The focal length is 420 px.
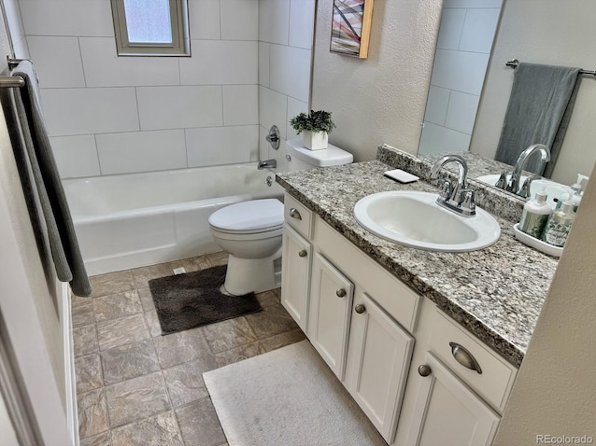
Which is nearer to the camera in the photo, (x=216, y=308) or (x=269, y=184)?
(x=216, y=308)

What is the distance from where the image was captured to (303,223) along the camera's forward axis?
170cm

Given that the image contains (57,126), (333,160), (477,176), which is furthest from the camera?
(57,126)

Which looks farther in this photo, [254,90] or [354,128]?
[254,90]

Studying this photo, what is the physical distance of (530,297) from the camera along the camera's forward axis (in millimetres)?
1035

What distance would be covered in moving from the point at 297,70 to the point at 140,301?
163cm

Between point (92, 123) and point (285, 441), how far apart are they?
236cm

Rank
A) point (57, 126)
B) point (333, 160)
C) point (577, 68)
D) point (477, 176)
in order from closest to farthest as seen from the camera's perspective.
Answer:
point (577, 68)
point (477, 176)
point (333, 160)
point (57, 126)

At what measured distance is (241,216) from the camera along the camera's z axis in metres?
2.27

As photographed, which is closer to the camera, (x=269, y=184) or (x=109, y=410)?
(x=109, y=410)

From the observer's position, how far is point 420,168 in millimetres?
1792

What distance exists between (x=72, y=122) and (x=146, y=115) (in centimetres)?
47

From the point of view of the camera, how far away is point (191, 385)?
180 centimetres

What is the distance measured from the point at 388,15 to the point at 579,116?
3.03 feet

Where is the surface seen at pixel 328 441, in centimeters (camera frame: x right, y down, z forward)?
(11, 82, 158)

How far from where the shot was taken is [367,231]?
1334 mm

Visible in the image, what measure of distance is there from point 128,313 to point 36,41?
67.8 inches

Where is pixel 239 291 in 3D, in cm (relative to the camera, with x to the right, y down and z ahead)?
(-33, 39, 239)

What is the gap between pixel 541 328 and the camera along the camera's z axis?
68cm

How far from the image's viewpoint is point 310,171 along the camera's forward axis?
1.86 metres

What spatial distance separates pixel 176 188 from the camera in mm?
3191

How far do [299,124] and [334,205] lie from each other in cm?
76

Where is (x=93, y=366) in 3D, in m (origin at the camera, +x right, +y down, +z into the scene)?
(-0.91, 0.64, 1.88)
